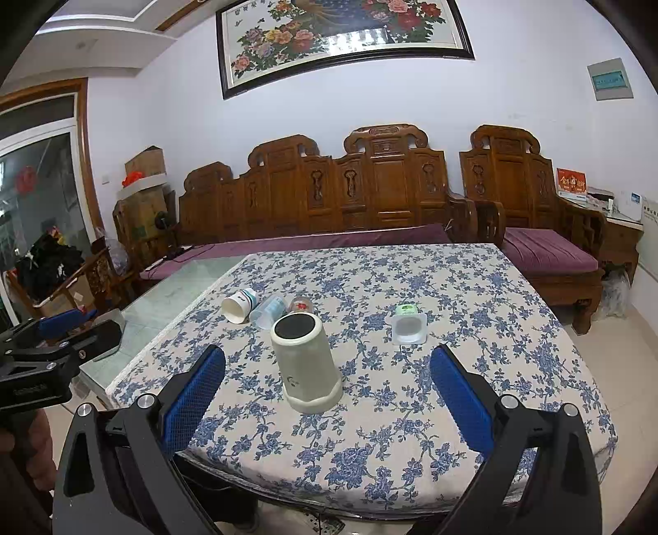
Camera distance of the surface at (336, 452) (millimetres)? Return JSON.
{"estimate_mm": 270}

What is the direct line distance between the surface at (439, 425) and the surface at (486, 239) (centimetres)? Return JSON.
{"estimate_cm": 93.6}

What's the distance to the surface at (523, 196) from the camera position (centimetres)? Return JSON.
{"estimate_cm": 117.1}

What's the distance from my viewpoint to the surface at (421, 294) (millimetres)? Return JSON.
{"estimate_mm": 577}

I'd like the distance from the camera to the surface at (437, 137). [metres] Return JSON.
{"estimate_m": 1.276}

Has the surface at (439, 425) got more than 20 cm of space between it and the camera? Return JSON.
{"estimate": true}

